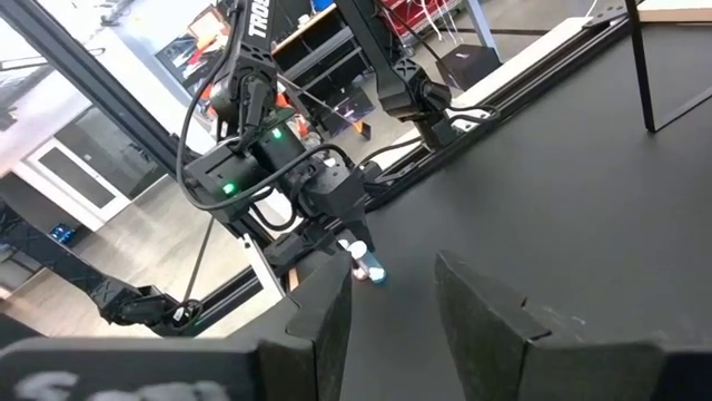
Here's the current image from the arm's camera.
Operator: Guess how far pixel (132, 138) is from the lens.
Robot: 0.5 m
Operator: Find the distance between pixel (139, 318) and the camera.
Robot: 0.6 m
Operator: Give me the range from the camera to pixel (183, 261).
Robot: 3.3 m
